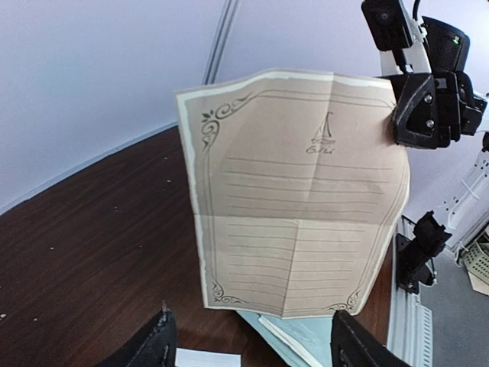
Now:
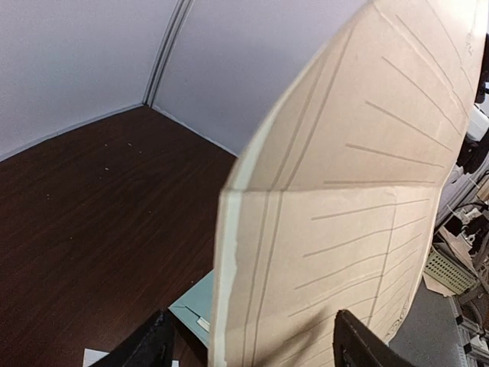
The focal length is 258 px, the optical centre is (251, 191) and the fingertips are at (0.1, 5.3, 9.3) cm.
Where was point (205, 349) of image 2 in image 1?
[273, 352]
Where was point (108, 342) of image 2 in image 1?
[189, 341]
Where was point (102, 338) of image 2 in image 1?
[183, 336]
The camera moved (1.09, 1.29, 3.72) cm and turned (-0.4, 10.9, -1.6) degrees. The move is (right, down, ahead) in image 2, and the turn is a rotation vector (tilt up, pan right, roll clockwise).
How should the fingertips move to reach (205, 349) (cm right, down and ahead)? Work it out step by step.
Same point in image 1: (273, 352)
Lens distortion: large, but it mostly cancels out here
With the camera's turn undone = (273, 352) rotated by (0.4, -10.9, 1.6) degrees = (219, 350)
Parallax in x = 219 - 205 = 14 px
Pixels from centre = 219 - 251 = -32 px
Depth = (focal length * move right - pixels from centre * move ahead) / parallax = (258 * 1.09 - (-32) * 3.72) / 14 = (281.22 - (-119.04)) / 14 = 400.26 / 14 = 28.6 cm
Right of the camera: about -5.8 cm
Down from the camera: about 20.3 cm
Offset = (right, down, depth) - fingertips = (-5.8, 20.3, 28.6) - (0.1, 5.3, 9.3) = (-5.9, 15.0, 19.3) cm
Would closing now pinch that exact spot? no
